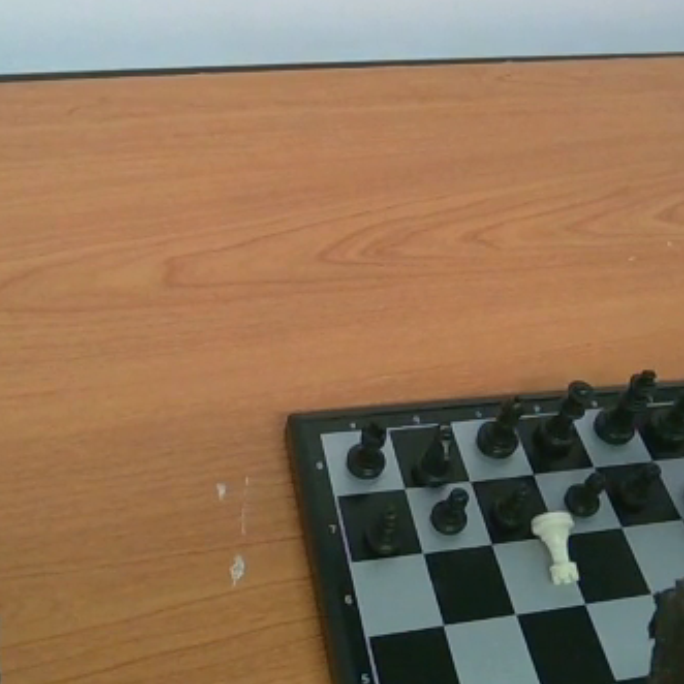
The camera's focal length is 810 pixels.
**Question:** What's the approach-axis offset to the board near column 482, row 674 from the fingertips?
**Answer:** Around 15.9 cm

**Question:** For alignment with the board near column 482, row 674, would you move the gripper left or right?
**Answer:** Right

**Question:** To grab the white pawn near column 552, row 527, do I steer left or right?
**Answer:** Right

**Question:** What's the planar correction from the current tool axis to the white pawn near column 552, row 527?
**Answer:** Right 9.8 cm, then down 14.8 cm

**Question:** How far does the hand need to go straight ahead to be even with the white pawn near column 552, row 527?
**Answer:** Around 20.8 cm

